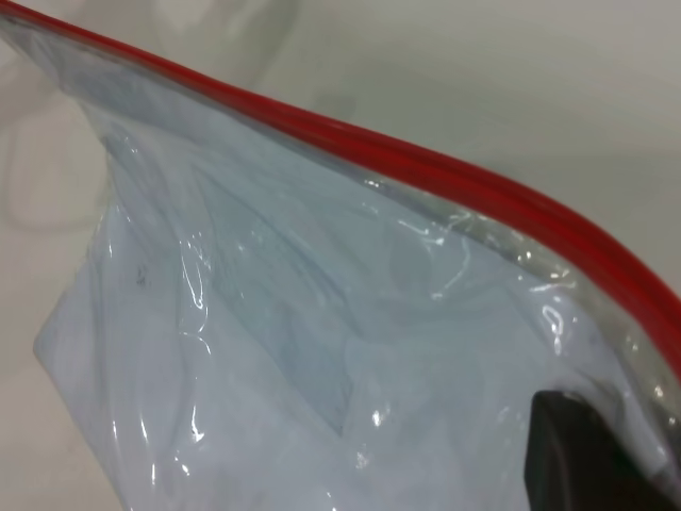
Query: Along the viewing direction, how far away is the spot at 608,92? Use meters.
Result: 0.242m
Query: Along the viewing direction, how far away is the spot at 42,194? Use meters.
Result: 0.402m
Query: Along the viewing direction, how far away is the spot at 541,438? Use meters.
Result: 0.111m
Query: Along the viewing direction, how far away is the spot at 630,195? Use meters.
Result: 0.226m
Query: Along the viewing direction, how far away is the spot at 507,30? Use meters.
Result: 0.273m
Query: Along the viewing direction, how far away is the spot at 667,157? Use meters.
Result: 0.224m
